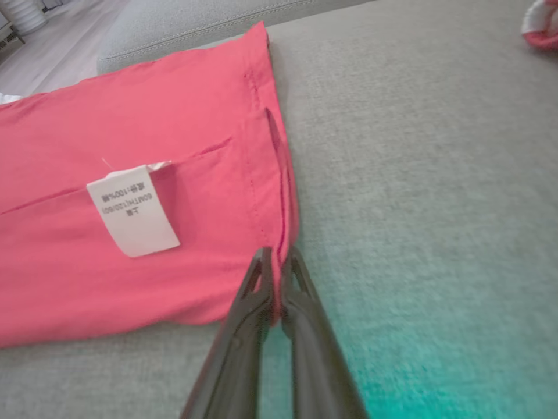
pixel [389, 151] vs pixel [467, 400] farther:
pixel [389, 151]
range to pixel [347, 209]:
0.120 m
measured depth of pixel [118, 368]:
0.098 m
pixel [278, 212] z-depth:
0.117 m
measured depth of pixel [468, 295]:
0.092 m
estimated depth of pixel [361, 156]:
0.136 m
